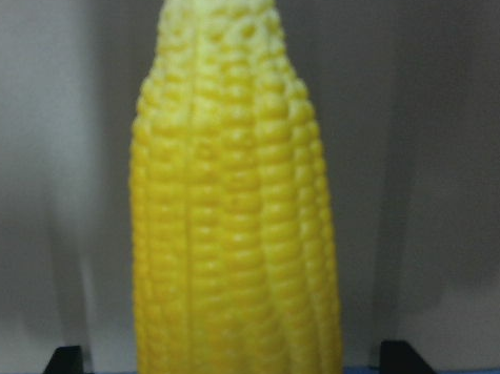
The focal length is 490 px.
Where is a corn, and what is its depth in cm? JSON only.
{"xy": [237, 304], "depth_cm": 9.9}
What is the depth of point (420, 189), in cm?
13.8
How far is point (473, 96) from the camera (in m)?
0.130
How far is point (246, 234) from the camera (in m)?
0.096
